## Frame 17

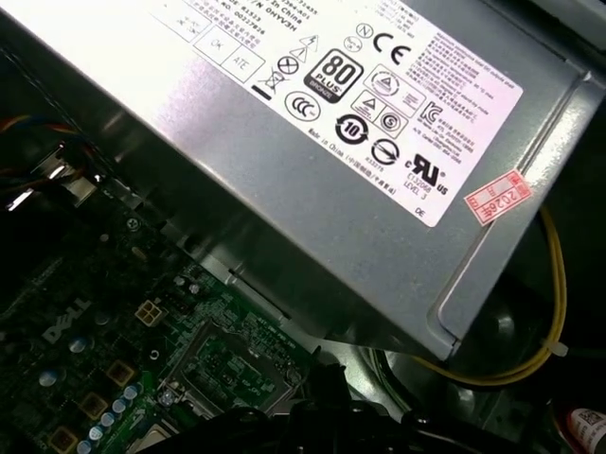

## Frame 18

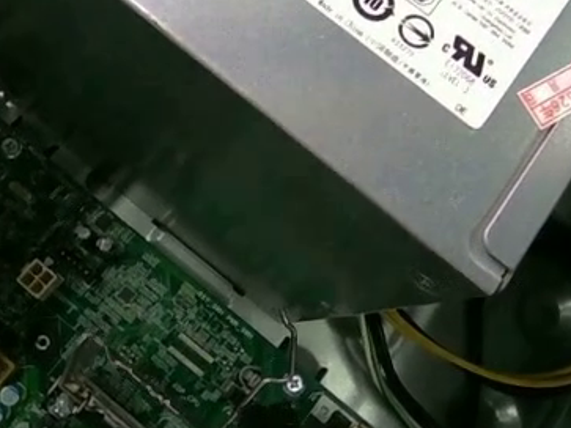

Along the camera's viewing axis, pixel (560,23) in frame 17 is 88 millimeters out.
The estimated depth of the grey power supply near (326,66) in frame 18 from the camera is 95 millimeters.
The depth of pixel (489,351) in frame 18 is 254 millimeters.
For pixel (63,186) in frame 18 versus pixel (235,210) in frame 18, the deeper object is pixel (63,186) in frame 18.
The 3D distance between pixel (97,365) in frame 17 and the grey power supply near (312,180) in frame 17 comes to 173 millimeters.
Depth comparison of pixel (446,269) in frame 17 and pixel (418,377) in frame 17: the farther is pixel (418,377) in frame 17.
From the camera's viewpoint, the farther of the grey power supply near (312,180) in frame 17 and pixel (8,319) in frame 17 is pixel (8,319) in frame 17.
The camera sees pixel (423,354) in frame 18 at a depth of 247 millimeters.
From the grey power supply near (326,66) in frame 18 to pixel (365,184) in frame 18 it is 19 millimeters.
